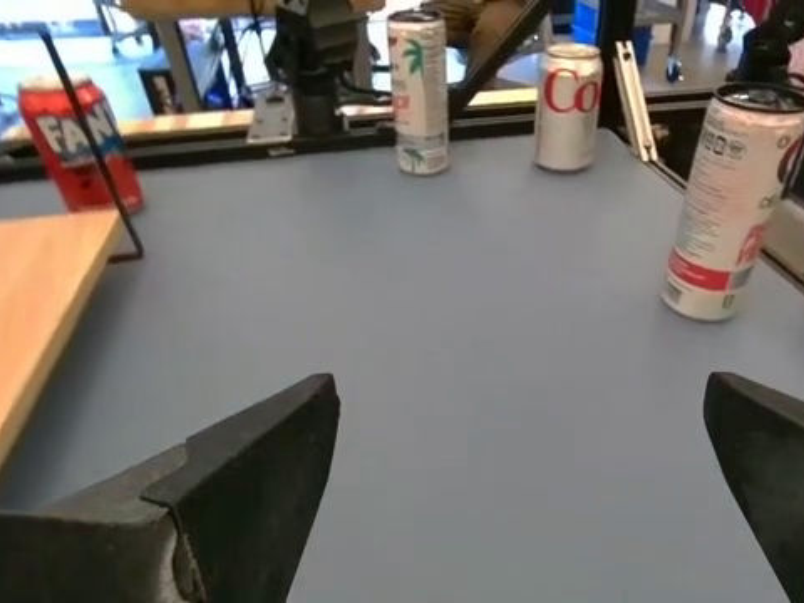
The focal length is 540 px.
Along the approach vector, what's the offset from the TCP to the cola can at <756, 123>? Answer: 0.254 m
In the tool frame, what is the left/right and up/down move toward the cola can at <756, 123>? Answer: Right: 0.164 m, up: 0.049 m
